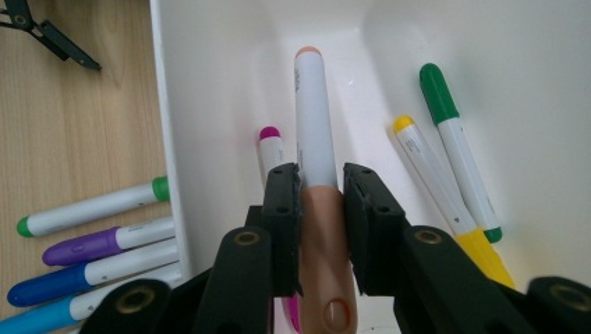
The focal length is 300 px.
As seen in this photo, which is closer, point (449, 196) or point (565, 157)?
point (565, 157)

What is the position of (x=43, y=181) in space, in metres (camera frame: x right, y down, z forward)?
(-0.176, 0.010, 0.211)

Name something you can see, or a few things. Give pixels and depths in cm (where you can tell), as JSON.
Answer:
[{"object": "peach-capped marker", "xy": [315, 146]}, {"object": "magenta", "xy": [271, 146], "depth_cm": 20.8}]

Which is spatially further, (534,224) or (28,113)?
(28,113)

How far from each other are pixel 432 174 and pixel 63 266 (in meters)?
0.254

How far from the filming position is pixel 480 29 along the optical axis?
7.64 inches

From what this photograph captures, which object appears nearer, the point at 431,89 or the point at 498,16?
the point at 498,16

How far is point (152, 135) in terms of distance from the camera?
0.222 m

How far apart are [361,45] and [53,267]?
0.270 meters

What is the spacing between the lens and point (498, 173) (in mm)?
201

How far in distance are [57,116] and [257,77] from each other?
0.150 meters

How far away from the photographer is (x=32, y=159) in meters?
0.214

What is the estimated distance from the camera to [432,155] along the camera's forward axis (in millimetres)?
213

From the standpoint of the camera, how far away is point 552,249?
17.3 centimetres

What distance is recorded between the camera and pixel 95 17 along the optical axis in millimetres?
242

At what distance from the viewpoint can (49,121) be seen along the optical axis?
0.724 feet

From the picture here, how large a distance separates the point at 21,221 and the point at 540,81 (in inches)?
12.62

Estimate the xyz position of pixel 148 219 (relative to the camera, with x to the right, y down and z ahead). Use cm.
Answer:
(-10.1, 3.6, 20.7)
